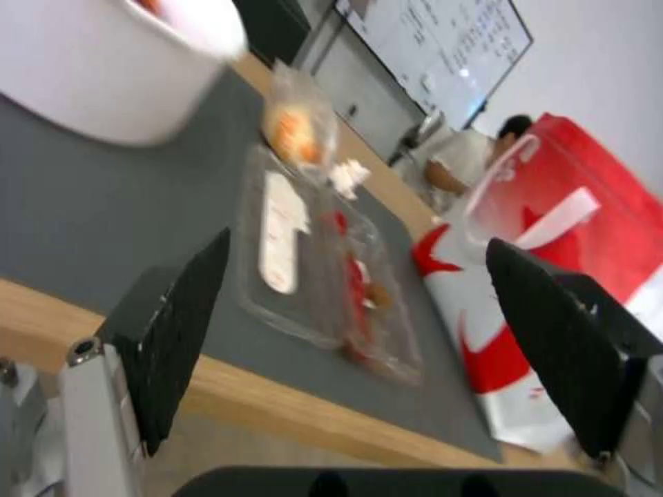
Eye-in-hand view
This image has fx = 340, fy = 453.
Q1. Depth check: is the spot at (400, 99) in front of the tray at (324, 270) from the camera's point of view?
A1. No.

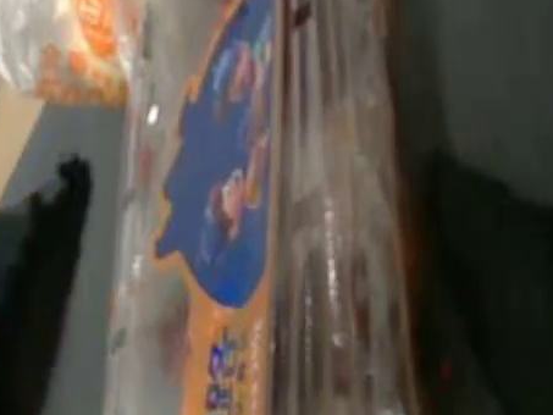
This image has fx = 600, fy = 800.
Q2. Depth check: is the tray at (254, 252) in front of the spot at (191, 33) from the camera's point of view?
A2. Yes.

